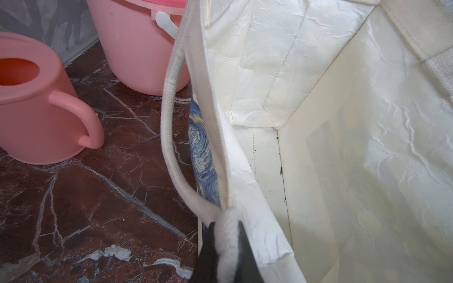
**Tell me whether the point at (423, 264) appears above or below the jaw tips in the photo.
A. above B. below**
B

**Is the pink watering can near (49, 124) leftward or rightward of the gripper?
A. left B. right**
A

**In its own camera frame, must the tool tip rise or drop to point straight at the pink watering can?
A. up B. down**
A

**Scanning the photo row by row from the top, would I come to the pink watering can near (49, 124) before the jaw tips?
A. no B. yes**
B

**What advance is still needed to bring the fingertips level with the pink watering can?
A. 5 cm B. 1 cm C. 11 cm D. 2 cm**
C

